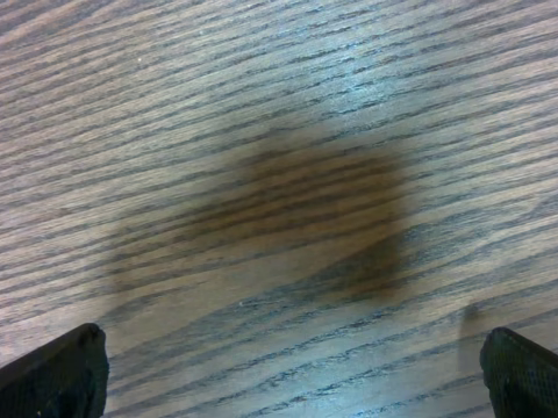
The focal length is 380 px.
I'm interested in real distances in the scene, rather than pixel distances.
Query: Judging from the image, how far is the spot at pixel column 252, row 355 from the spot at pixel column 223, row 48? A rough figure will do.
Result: 89 millimeters
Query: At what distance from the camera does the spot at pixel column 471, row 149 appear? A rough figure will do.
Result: 99 millimeters
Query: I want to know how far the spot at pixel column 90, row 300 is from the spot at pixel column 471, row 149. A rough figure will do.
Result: 120 millimeters
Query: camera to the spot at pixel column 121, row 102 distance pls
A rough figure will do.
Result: 109 millimeters
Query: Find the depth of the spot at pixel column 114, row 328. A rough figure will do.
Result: 119 millimeters
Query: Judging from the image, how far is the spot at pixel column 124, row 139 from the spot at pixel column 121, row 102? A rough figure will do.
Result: 10 millimeters
